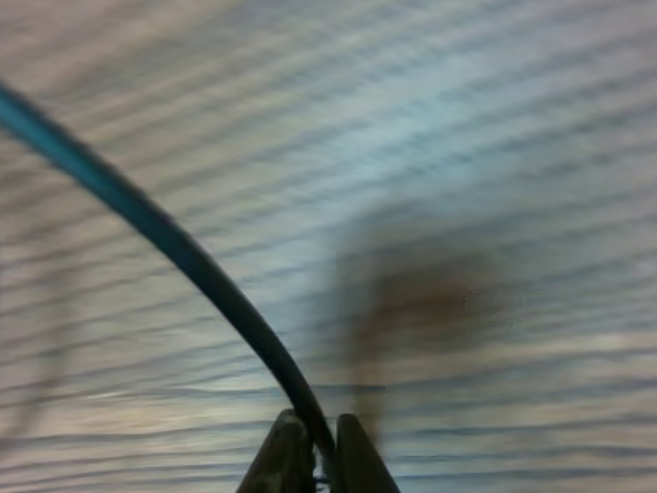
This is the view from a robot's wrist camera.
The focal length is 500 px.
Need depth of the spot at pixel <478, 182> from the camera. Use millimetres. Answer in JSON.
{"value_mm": 134}

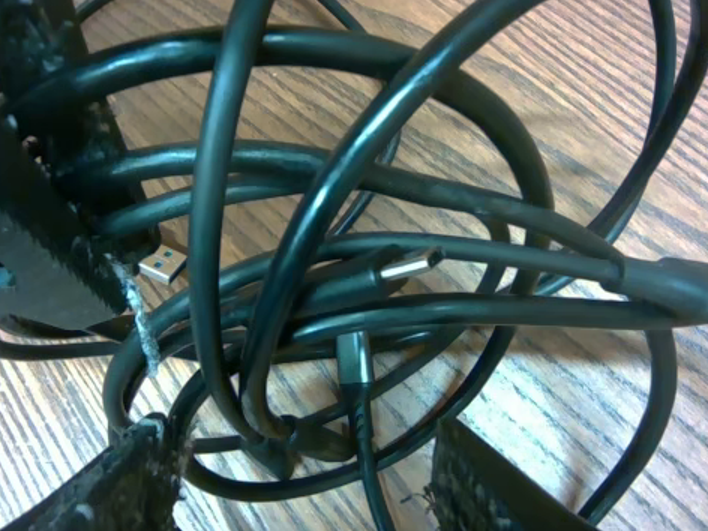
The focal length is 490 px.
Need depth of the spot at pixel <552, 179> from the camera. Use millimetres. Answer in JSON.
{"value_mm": 169}

